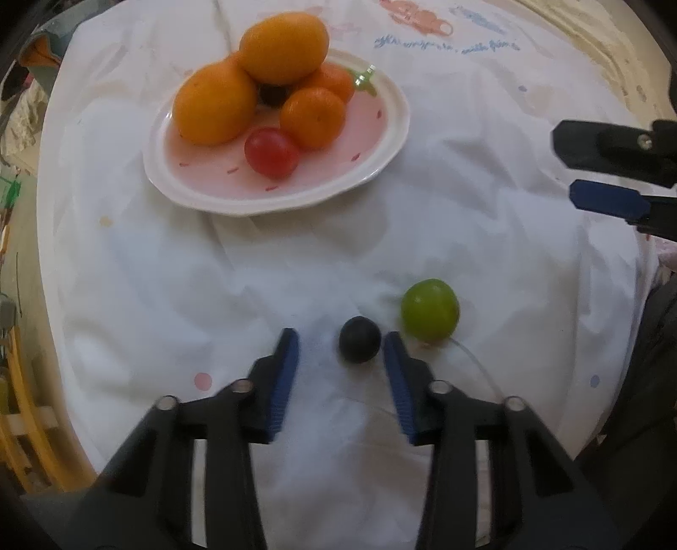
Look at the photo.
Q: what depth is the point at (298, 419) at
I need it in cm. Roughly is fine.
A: About 12 centimetres.
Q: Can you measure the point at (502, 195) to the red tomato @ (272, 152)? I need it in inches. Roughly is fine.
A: About 6 inches.
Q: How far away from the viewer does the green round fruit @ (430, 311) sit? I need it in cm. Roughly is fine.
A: About 12 centimetres.
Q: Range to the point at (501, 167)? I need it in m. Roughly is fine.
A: About 0.16 metres.
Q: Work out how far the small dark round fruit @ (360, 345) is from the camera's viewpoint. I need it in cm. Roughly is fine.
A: About 12 centimetres.
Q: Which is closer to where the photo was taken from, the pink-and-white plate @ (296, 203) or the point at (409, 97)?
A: The pink-and-white plate @ (296, 203).
